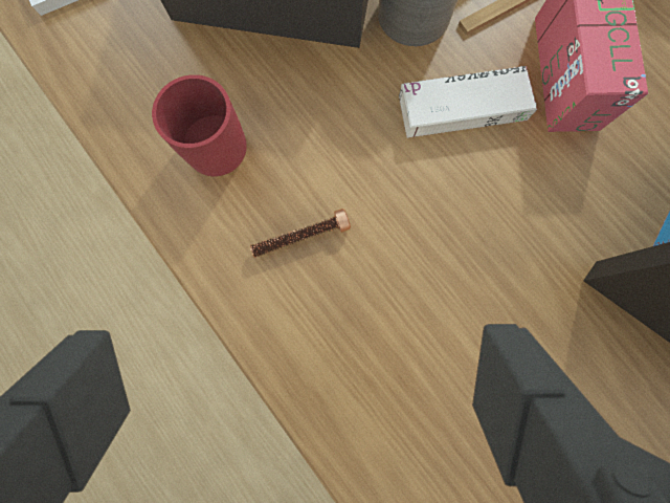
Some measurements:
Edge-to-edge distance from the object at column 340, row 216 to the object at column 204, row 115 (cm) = 5
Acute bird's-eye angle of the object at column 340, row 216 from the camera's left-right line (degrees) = 20
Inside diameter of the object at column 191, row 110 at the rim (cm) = 3
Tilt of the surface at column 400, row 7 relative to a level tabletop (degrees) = 90
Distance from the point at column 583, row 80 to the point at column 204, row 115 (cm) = 20
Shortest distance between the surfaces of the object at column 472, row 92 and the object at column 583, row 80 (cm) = 1
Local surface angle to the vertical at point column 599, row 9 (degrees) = 90
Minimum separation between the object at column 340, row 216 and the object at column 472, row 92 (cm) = 6
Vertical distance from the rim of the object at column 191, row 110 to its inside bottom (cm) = 4
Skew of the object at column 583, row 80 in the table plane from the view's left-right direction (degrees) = 89
